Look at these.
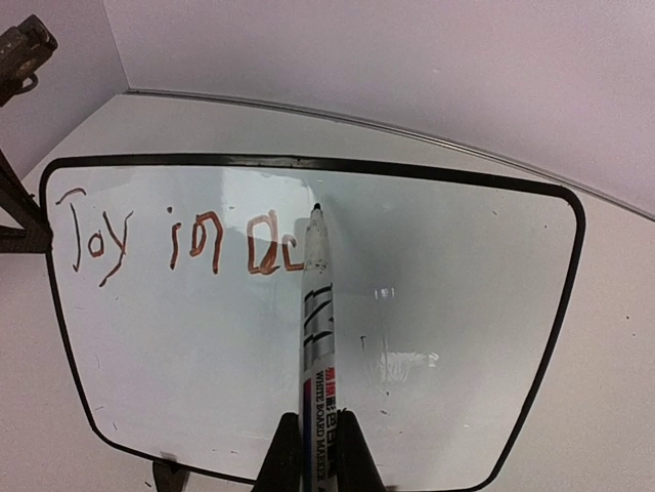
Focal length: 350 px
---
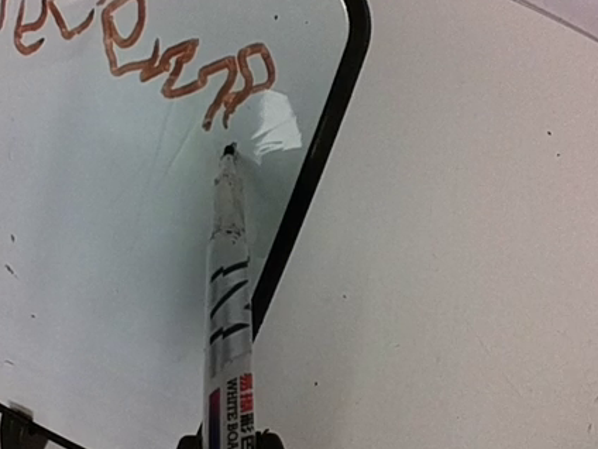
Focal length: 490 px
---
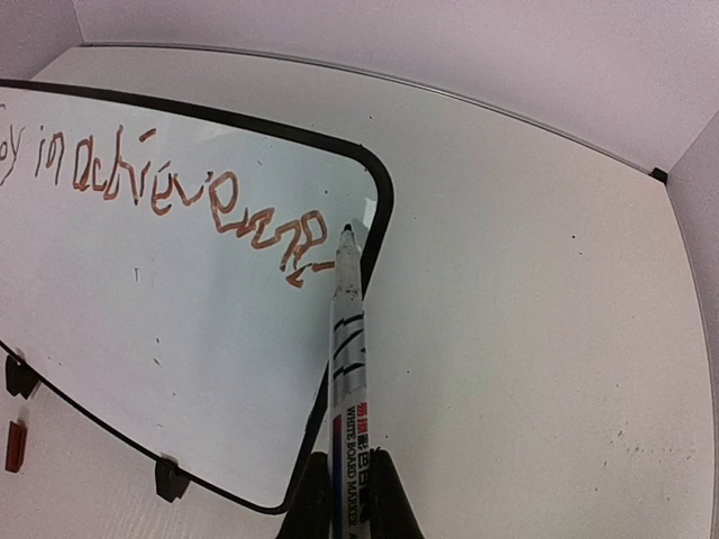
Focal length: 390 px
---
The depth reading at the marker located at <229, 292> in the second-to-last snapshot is 10.3 centimetres.
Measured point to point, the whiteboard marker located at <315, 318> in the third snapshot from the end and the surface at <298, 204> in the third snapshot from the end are 6.4 centimetres apart.
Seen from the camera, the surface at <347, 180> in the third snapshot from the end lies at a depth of 14.7 centimetres.
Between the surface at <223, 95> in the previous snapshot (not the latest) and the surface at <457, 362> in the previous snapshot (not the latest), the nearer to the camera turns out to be the surface at <223, 95> in the previous snapshot (not the latest).
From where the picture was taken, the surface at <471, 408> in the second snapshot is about 26.0 centimetres away.
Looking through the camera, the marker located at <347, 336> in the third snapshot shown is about 10.4 centimetres away.
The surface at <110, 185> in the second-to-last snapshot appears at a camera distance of 14.2 centimetres.
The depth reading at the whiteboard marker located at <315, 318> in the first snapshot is 10.2 centimetres.
